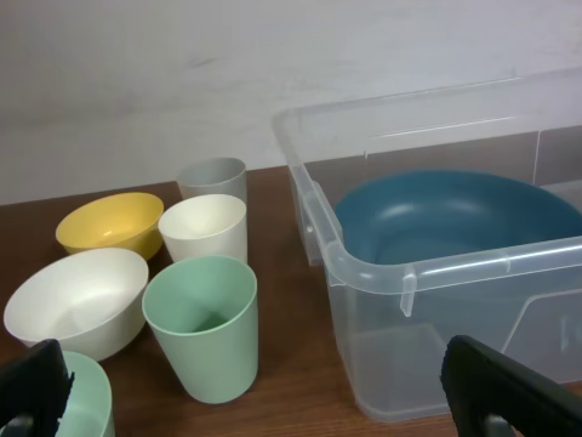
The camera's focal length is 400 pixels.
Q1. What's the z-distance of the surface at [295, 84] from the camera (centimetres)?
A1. 56.0 cm

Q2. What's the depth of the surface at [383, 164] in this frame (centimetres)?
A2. 43.7 cm

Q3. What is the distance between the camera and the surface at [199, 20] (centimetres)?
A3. 50.4 cm

